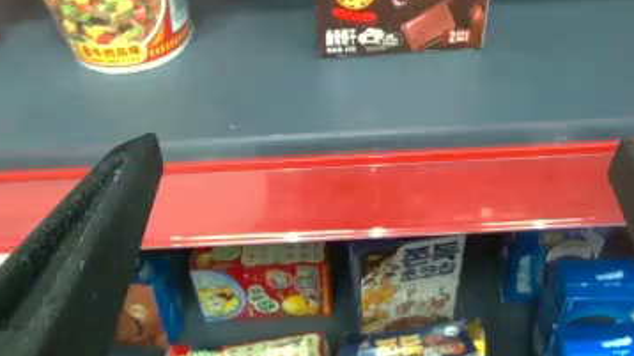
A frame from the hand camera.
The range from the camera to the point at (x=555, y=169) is 0.261m.
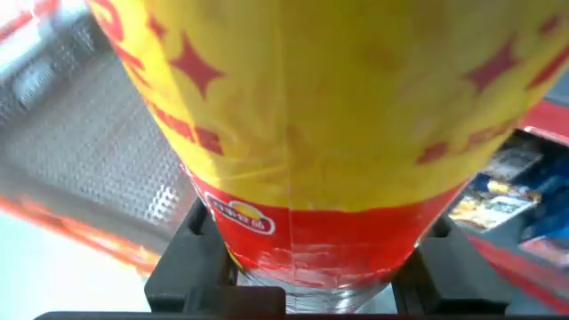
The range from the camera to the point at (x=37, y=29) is 0.484m.
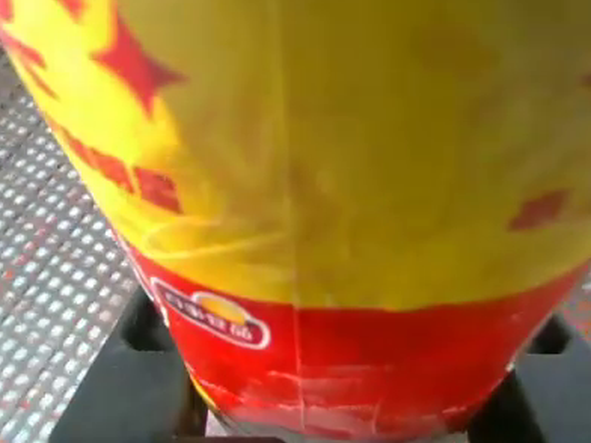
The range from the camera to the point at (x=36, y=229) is 0.315m.
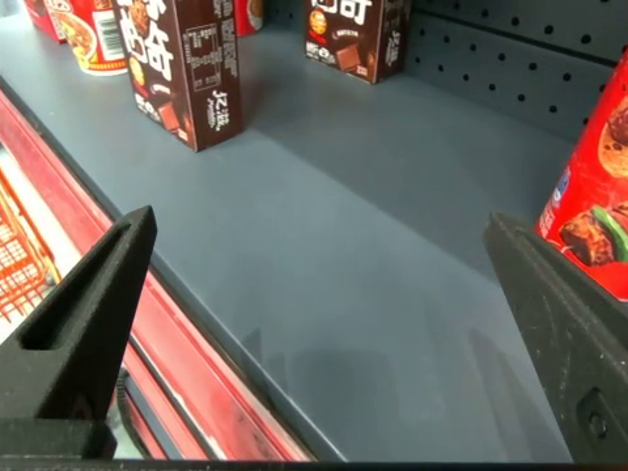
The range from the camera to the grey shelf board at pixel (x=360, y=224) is 0.279m.
